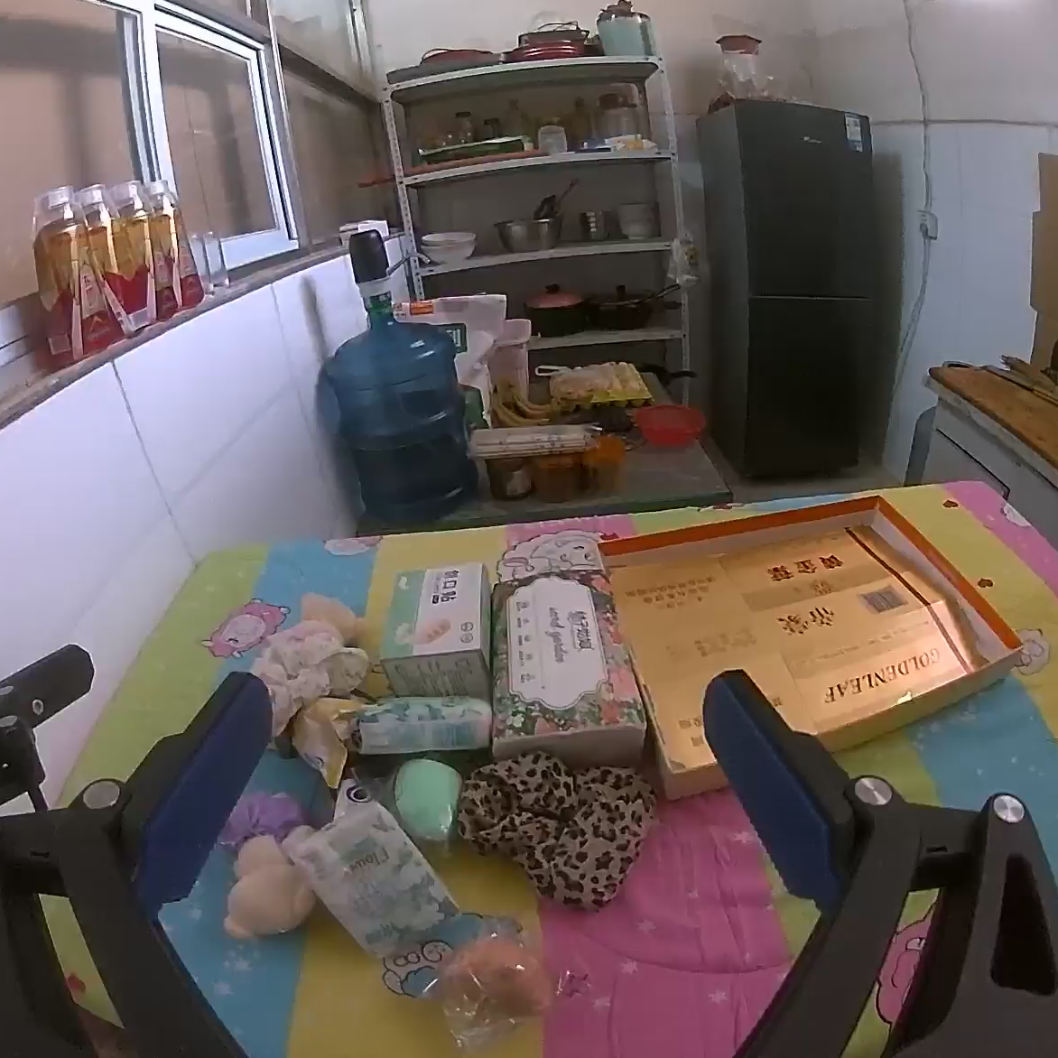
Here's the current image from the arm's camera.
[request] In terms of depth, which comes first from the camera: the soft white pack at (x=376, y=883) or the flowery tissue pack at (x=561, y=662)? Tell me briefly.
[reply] The soft white pack, I think.
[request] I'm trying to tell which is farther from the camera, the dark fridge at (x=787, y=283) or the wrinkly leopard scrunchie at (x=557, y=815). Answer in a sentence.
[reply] The dark fridge is the more distant one.
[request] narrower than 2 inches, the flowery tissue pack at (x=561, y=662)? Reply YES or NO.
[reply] NO
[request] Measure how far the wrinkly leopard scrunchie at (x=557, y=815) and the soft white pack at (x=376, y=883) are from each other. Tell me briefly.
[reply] About 4.1 inches.
